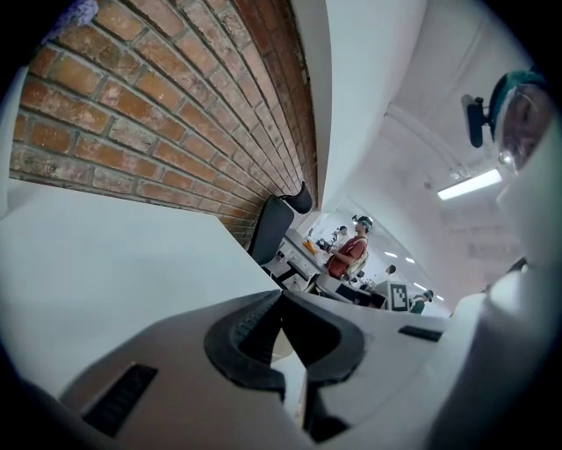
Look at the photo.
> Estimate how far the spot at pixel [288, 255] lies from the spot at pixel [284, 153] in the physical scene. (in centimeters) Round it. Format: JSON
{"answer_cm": 278}
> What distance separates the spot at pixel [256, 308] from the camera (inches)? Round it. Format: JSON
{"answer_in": 3}
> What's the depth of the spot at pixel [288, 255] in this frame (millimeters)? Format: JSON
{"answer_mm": 3218}
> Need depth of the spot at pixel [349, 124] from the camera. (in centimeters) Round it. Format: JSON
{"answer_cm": 66}
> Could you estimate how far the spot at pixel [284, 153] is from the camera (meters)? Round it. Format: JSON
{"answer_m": 0.68}
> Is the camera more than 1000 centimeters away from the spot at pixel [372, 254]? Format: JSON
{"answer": false}
